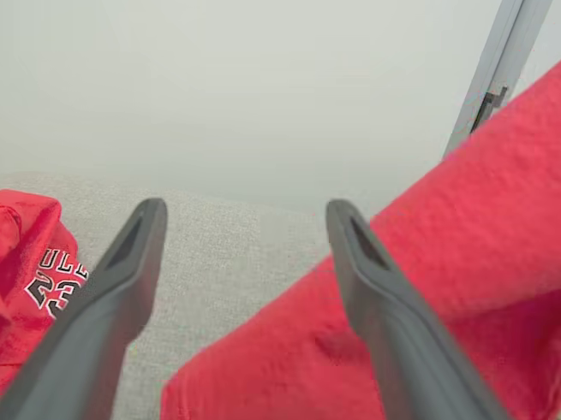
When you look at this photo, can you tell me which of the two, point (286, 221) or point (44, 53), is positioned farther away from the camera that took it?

Probably point (44, 53).

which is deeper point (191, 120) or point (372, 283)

Point (191, 120) is further.

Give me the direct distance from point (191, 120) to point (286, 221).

The distance is about 354 millimeters.

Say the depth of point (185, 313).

Roughly 303 millimeters from the viewpoint.

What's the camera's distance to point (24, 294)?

Its depth is about 246 millimeters.

